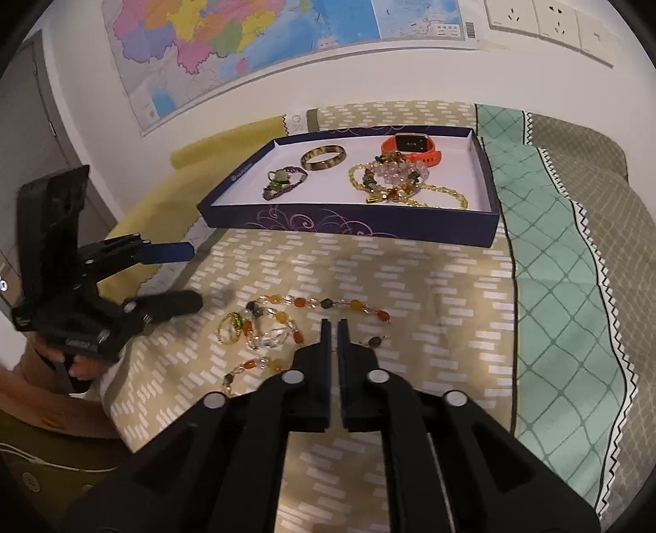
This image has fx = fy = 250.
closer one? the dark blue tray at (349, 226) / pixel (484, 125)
The dark blue tray at (349, 226).
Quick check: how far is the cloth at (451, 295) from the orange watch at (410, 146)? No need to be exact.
215 mm.
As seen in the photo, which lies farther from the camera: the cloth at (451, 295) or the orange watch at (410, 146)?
The orange watch.
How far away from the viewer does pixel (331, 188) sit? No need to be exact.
265 mm.
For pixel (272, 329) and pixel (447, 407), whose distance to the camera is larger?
Pixel (272, 329).
